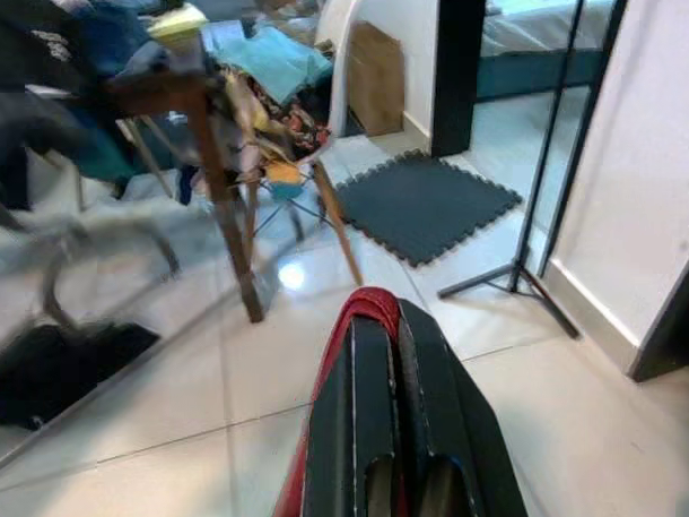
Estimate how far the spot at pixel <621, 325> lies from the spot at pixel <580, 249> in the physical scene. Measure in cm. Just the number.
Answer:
20.3
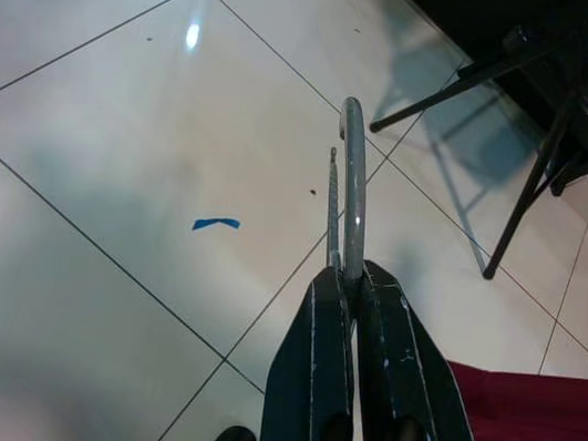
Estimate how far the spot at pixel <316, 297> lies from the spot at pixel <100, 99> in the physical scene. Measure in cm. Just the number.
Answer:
84.2
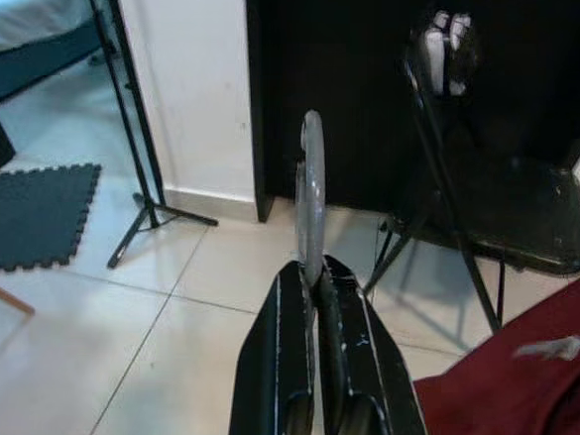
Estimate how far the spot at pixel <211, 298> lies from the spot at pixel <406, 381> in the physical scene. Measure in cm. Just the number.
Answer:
108.2
